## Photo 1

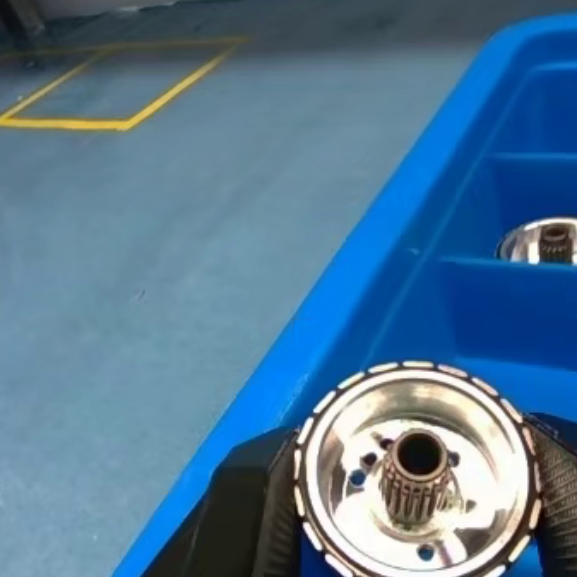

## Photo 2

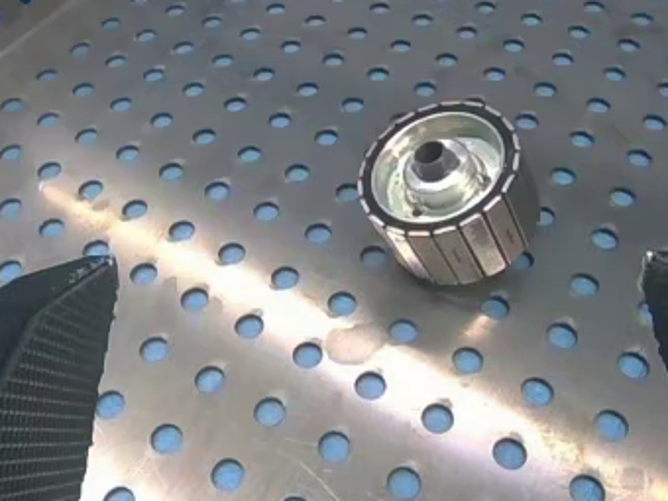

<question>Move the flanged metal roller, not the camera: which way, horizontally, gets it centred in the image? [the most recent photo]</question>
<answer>left</answer>
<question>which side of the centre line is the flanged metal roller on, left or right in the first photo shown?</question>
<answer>right</answer>
